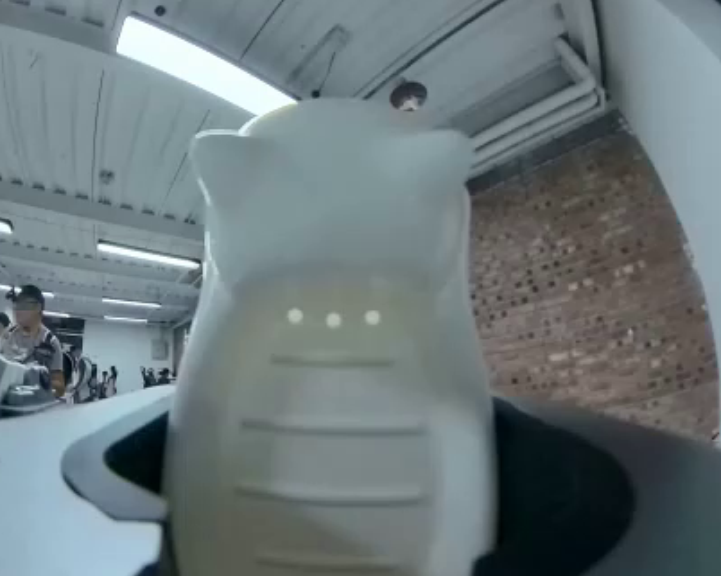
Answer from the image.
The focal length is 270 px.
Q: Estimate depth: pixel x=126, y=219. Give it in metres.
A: Maybe 2.116 metres.
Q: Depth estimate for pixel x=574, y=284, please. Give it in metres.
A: Estimated at 1.522 metres.
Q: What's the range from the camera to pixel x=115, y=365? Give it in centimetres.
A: Maybe 433.7 centimetres.
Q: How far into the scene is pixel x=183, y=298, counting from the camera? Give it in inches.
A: 186.0 inches from the camera.
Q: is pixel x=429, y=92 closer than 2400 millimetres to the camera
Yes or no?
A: Yes
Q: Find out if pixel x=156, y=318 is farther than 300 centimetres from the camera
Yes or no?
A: Yes
